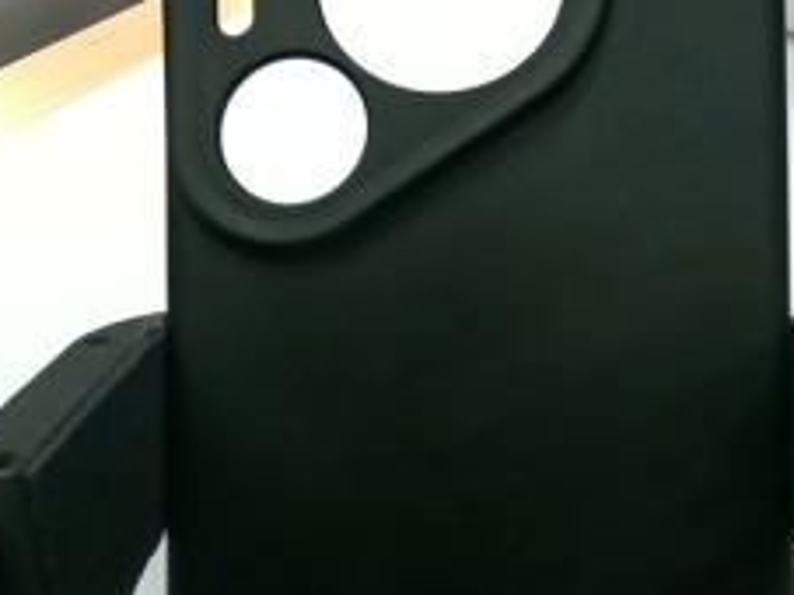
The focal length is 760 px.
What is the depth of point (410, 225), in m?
0.084
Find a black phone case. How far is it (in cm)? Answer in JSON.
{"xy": [477, 351], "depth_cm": 8.5}
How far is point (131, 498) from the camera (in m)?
0.081
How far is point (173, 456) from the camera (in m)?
0.090
